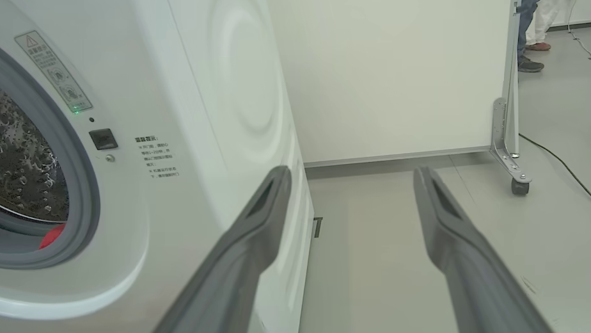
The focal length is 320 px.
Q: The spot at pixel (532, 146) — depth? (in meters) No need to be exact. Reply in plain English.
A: Along the camera's viewing axis, the spot at pixel (532, 146) is 1.03 m out.
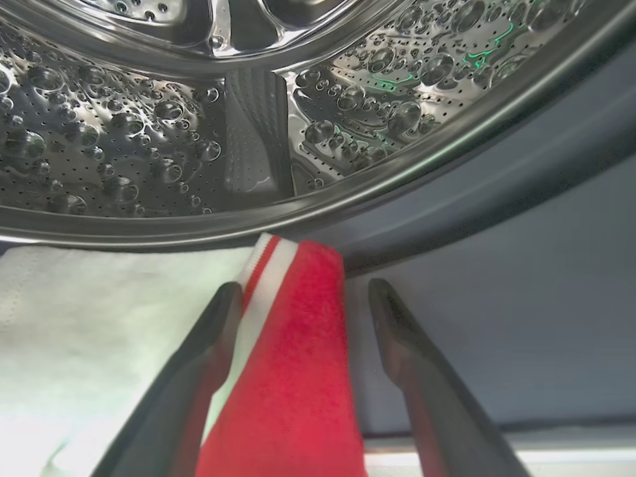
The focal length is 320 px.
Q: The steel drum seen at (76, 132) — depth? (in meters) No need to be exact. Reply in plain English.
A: Along the camera's viewing axis, the steel drum seen at (76, 132) is 0.27 m out.
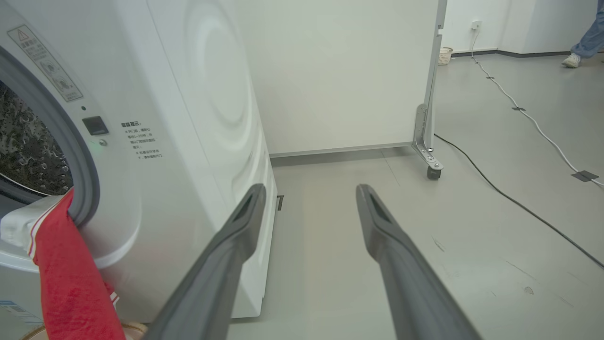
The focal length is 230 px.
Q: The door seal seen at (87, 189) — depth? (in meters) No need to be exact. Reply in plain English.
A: Along the camera's viewing axis, the door seal seen at (87, 189) is 0.32 m out.
